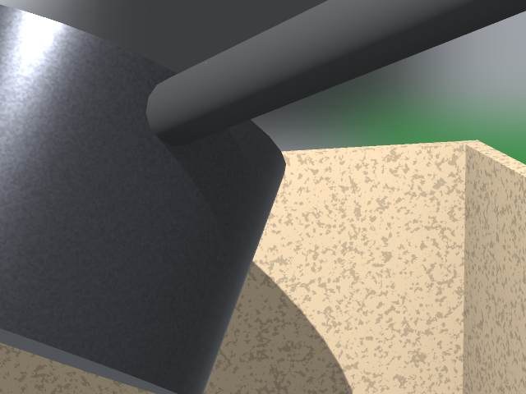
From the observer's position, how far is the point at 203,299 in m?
0.36

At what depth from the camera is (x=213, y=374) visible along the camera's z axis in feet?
1.74

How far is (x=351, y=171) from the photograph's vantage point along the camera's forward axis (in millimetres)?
517

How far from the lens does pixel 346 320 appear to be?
534 millimetres

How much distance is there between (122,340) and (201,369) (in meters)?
0.05

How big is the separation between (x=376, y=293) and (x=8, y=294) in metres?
0.25

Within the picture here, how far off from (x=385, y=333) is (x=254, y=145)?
0.20 m

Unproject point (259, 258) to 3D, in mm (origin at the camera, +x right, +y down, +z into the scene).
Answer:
(-2, 30, 520)

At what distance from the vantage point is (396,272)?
1.745ft

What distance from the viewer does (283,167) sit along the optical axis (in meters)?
0.41

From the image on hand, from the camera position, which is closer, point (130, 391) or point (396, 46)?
point (396, 46)

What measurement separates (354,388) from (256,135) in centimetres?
21.3

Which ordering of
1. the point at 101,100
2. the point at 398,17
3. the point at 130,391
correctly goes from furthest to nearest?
1. the point at 130,391
2. the point at 101,100
3. the point at 398,17

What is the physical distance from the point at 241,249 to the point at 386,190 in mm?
157

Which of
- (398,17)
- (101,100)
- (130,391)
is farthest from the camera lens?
(130,391)

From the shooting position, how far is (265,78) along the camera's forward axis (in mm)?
296

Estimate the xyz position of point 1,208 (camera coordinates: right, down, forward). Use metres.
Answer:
(-0.079, 0.003, 0.324)

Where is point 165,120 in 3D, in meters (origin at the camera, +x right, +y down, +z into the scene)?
(-0.030, -0.024, 0.334)

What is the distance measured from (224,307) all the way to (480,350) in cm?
18.6

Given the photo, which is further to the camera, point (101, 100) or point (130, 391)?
point (130, 391)

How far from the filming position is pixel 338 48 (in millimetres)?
273

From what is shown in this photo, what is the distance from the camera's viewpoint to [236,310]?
1.721ft

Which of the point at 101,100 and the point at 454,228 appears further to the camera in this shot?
the point at 454,228
